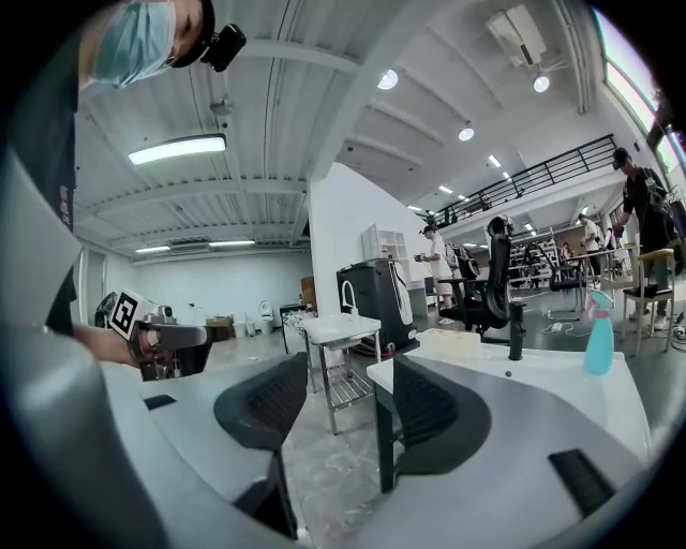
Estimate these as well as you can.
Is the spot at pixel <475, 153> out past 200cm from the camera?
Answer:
yes
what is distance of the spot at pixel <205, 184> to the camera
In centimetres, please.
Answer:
about 183.0cm
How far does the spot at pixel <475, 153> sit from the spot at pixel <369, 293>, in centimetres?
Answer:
about 710.3cm
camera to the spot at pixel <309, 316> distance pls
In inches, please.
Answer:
about 84.6in
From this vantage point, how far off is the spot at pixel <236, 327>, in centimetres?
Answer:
about 404.7cm
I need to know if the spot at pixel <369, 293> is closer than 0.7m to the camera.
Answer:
no
